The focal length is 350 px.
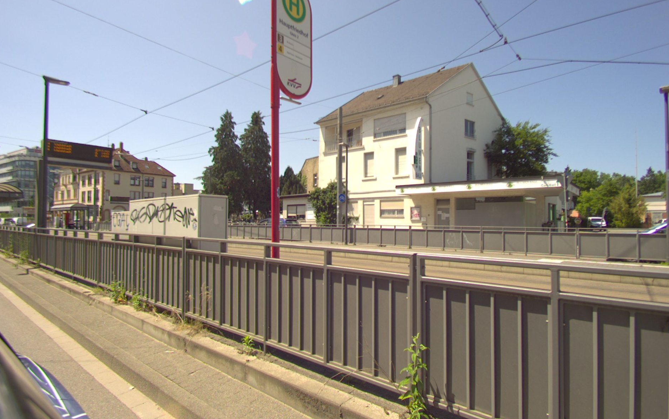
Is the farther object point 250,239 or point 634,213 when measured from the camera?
point 634,213

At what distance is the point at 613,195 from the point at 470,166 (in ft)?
156

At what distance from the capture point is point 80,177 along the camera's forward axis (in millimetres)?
77233

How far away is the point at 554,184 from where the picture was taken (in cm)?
1898

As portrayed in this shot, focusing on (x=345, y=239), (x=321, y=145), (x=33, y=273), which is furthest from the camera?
(x=321, y=145)

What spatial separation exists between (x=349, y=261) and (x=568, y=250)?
22.7 feet

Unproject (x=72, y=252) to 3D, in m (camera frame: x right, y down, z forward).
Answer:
(-5.07, 0.80, 6.79)

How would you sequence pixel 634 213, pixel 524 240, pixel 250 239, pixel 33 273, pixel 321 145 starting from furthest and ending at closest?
pixel 634 213
pixel 321 145
pixel 524 240
pixel 33 273
pixel 250 239

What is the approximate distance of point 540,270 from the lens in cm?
913

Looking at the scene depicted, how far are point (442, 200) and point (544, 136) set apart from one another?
11.5 m

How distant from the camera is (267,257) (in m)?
13.6

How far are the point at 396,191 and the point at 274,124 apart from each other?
22.2 m

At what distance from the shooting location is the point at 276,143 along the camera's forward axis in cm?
332

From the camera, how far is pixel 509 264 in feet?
31.6

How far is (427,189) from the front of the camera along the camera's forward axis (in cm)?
2353

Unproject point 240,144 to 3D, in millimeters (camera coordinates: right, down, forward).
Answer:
(-13550, -9193, 51163)

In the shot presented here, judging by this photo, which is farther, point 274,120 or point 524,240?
point 524,240

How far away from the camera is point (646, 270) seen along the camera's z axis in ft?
26.5

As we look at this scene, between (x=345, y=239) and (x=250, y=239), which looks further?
(x=345, y=239)

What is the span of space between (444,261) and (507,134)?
24.5 metres

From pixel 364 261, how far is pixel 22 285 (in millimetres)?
9096

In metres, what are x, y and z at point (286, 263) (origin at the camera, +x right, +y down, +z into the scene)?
(-1.62, 1.78, 11.94)

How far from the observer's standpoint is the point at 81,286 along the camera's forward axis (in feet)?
20.2
